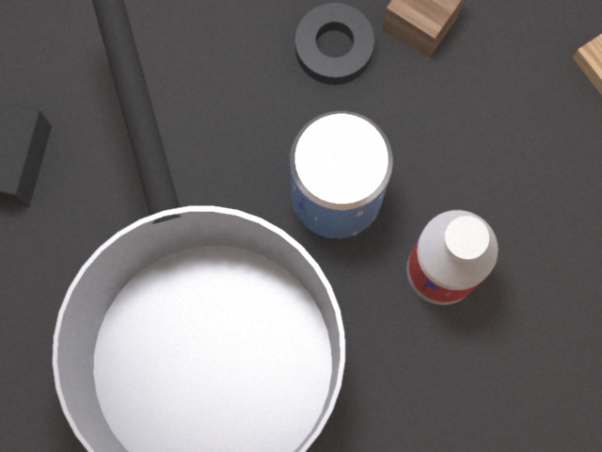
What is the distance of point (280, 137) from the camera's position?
0.855m

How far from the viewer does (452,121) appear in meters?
0.858

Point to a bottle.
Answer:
(451, 257)

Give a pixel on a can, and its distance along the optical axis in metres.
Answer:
[340,173], 0.734 metres

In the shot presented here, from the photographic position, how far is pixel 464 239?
2.308 feet

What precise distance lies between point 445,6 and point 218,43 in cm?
19.3

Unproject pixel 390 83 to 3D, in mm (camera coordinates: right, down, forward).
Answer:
(76, -120, 865)

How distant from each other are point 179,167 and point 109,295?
4.84 inches

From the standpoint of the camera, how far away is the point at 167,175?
2.394 feet

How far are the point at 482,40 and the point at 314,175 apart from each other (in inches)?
9.20

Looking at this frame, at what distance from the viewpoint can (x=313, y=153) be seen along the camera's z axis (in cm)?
73.7

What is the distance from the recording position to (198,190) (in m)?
0.845

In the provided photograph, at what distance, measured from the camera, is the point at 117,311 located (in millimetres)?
820

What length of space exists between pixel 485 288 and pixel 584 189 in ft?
0.386

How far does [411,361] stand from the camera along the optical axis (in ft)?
2.675

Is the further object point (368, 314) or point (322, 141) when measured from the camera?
point (368, 314)

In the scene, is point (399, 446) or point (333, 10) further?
point (333, 10)

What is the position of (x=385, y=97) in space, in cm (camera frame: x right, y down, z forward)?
(7.1, -10.8, 86.2)
